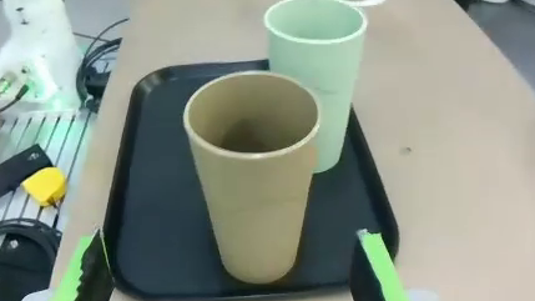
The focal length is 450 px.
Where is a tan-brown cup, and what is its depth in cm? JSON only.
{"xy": [252, 169], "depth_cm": 25.2}
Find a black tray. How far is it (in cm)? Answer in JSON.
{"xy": [147, 182], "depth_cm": 45.2}
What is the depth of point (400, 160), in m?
0.453
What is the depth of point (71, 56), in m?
0.819
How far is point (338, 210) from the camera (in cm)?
40.6
